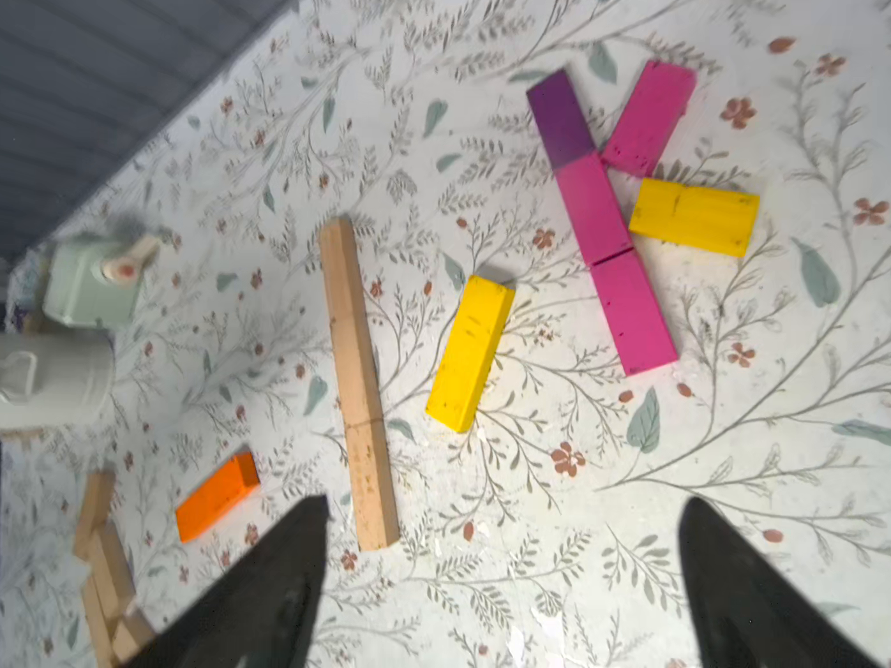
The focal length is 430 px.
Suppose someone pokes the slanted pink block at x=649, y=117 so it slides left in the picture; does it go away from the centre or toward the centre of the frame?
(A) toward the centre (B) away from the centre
(A)
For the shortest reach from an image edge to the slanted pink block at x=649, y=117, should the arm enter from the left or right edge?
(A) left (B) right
(B)
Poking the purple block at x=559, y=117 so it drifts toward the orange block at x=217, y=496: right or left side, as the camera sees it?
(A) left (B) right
(B)
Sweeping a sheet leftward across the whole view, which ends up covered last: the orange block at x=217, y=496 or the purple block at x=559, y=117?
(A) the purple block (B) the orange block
(B)
